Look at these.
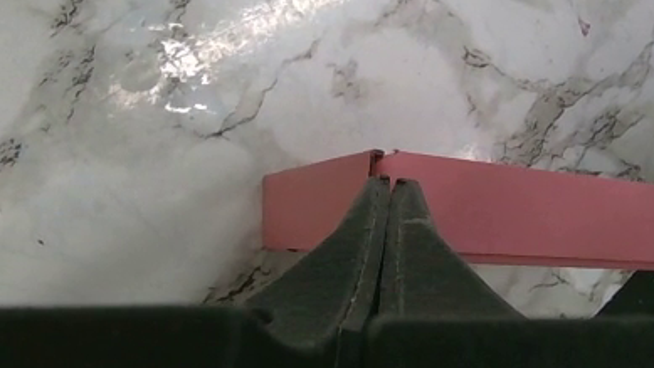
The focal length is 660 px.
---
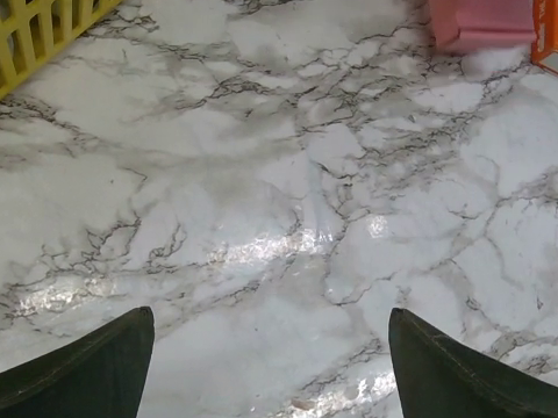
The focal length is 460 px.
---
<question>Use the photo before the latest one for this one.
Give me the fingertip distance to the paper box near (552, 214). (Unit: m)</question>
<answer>0.050</answer>
